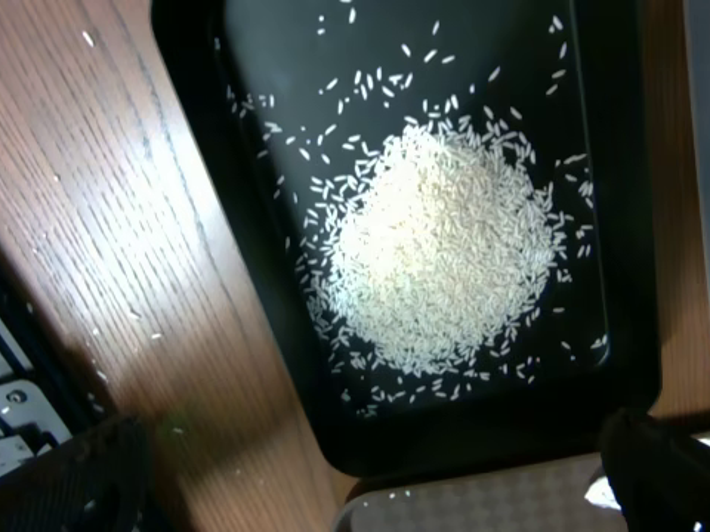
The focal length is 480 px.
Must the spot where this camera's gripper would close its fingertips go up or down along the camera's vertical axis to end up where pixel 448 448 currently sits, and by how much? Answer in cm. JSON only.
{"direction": "down", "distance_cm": 8.1}

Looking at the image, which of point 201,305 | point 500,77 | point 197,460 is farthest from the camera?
point 197,460

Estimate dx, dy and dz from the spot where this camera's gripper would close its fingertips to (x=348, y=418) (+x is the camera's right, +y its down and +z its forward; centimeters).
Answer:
(-0.6, 6.4, 21.2)

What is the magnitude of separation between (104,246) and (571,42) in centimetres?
26.6

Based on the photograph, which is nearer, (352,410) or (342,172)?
(342,172)

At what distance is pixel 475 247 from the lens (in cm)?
26.0

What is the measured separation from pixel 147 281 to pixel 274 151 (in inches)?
4.35

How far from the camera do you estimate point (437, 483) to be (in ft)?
1.07

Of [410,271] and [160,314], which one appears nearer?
[410,271]

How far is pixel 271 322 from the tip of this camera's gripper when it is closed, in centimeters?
17.4

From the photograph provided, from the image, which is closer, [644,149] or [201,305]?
[644,149]

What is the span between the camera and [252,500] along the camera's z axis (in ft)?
1.15

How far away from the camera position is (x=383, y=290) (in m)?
0.27

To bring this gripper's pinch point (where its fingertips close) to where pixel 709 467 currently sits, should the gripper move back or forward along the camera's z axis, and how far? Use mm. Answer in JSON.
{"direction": "back", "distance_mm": 28}

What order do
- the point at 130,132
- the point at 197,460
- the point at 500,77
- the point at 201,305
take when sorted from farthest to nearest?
the point at 197,460 > the point at 201,305 > the point at 130,132 > the point at 500,77

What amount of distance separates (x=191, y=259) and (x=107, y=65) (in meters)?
0.10

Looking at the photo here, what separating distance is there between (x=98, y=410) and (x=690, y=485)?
339 mm

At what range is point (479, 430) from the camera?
298mm

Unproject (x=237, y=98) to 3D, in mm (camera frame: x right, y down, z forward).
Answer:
(-58, -82, 237)

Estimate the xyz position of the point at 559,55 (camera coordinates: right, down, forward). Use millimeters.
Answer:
(96, -99, 221)

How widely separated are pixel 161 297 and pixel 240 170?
0.314 feet

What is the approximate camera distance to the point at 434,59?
8.87 inches

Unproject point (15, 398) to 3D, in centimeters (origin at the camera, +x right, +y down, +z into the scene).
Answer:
(-19.9, 7.8, 28.6)

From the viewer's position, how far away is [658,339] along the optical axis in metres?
0.26

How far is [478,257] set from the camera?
0.26 m

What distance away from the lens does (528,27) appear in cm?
21.8

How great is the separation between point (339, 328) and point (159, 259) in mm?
110
